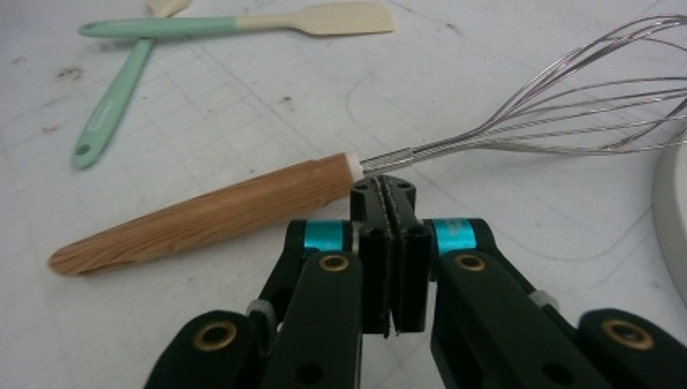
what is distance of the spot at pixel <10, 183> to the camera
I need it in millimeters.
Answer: 176 millimeters
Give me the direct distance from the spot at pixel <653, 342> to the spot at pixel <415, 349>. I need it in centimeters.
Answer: 7.5 centimeters
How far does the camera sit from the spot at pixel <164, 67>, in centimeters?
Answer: 22.6 centimeters
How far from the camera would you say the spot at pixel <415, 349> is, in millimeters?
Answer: 117 millimeters
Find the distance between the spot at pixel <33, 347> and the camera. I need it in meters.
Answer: 0.127 meters
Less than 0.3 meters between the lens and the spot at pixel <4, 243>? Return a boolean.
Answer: true
